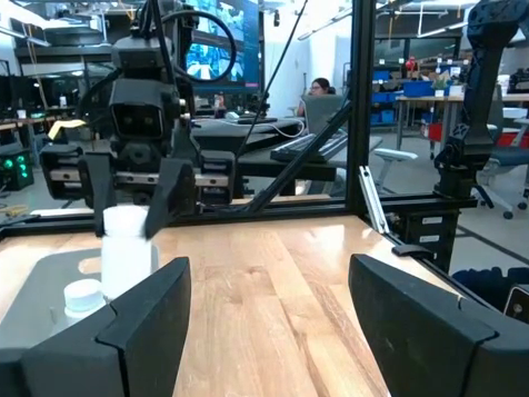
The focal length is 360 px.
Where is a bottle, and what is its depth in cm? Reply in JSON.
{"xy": [127, 249], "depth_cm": 28.3}
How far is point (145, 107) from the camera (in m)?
0.315
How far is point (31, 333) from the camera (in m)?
0.339
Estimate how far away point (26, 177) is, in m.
4.030
